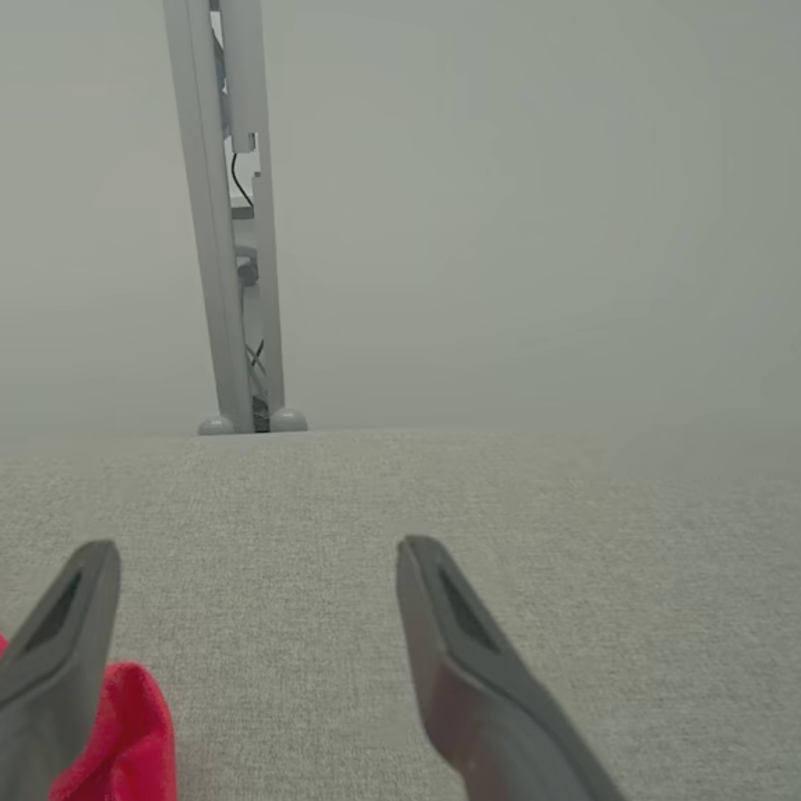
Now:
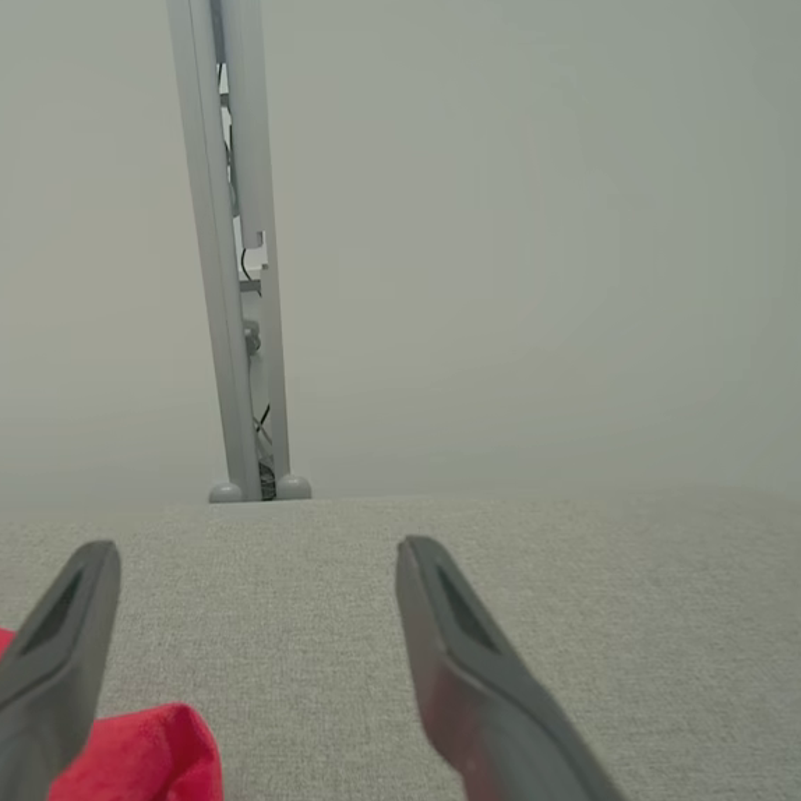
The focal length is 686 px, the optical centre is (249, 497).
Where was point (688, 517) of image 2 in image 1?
[721, 452]
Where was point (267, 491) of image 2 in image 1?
[259, 425]
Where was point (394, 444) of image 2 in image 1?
[396, 376]
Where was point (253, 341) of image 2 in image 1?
[251, 271]
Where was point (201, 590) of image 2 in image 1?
[175, 531]
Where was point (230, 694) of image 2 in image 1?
[201, 648]
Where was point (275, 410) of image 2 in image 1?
[270, 344]
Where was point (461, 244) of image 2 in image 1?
[474, 152]
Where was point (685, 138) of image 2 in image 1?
[729, 31]
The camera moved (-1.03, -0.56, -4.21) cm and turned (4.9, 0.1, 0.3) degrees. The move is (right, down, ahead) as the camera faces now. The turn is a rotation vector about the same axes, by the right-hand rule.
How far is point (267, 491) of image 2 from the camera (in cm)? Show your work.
In image 1: (259, 425)
Lens distortion: small
Without the rotation = (259, 425) rotated by (-4.9, -0.1, -0.3) degrees = (258, 484)
Parallax in x = 258 - 267 = -9 px, too small to triangulate
Estimated depth ≈ 80.1 cm
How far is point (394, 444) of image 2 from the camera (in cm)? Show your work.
In image 1: (396, 376)
Lens distortion: small
Without the rotation = (396, 376) rotated by (-4.9, -0.1, -0.3) degrees = (393, 435)
Parallax in y = 435 - 444 = -9 px, too small to triangulate
Estimated depth ≈ 75.5 cm
